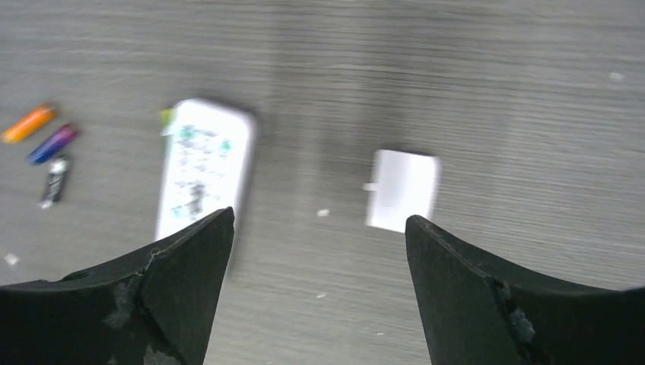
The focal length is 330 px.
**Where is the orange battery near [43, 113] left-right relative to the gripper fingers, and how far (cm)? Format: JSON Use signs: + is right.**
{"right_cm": -19}

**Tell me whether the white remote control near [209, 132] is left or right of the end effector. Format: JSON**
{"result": "left"}

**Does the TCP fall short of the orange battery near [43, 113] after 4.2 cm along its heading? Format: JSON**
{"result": true}

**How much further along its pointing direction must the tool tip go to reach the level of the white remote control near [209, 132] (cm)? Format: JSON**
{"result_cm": 6}

